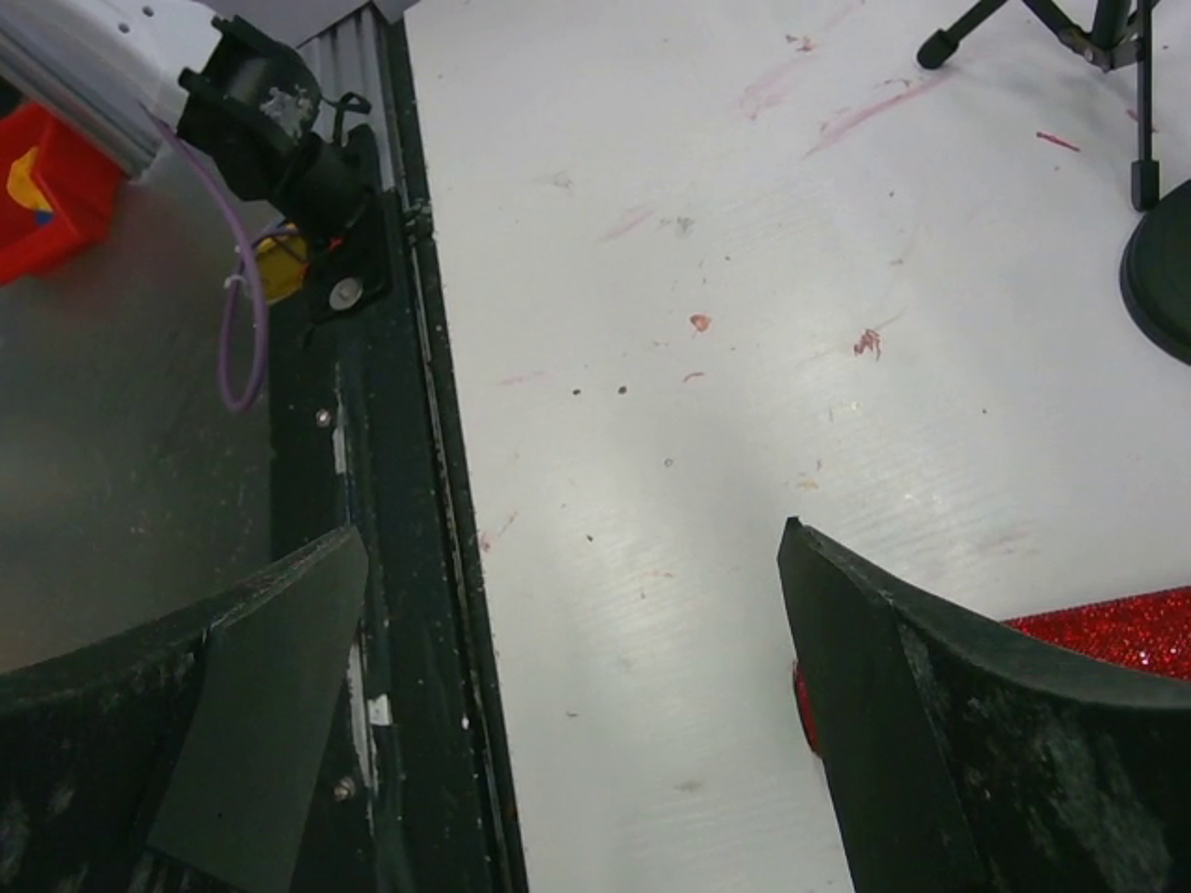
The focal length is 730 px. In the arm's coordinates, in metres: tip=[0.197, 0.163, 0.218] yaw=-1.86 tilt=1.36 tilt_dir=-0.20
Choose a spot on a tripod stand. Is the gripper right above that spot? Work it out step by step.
Tripod stand: pixel (1119, 41)
Spot straight below the gripper: (761, 693)
Error right in the picture ≈ 0.216 m
Error up in the picture ≈ 0.293 m
Picture right, in the arm's axes = (cos(yaw), sin(yaw)) = (cos(-1.86), sin(-1.86)) = (-0.285, -0.958)
Picture up, in the arm's axes = (-sin(yaw), cos(yaw)) = (0.958, -0.285)
Move = error right · picture right + error up · picture up = 0.216 · (-0.285, -0.958) + 0.293 · (0.958, -0.285) = (0.219, -0.290) m
New position = tip + move = (0.197, 0.163) + (0.219, -0.290) = (0.416, -0.127) m
Length of the move = √(0.219² + (-0.290)²) = 0.363 m
Lined up (within 0.02 m)? 0.363 ≥ 0.02, so no
